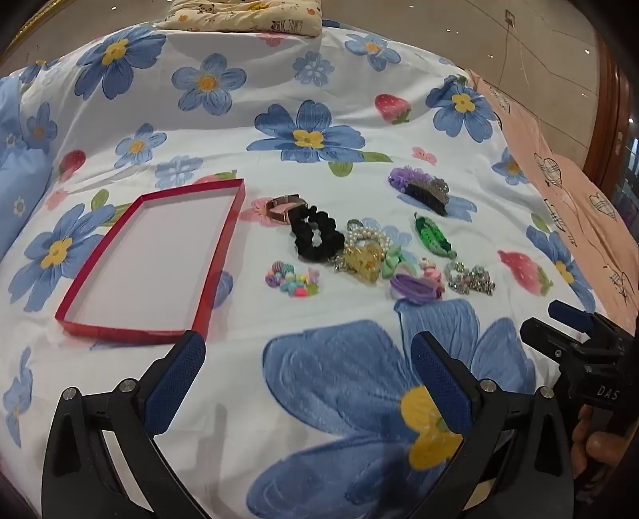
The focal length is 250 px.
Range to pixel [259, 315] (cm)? 21.9 cm
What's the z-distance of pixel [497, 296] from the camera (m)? 0.236 m
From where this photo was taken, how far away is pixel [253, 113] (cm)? 51.8 cm
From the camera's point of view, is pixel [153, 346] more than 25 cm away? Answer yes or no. no
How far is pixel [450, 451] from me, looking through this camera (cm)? 11.5 cm
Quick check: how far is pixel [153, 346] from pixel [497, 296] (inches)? 14.4 in
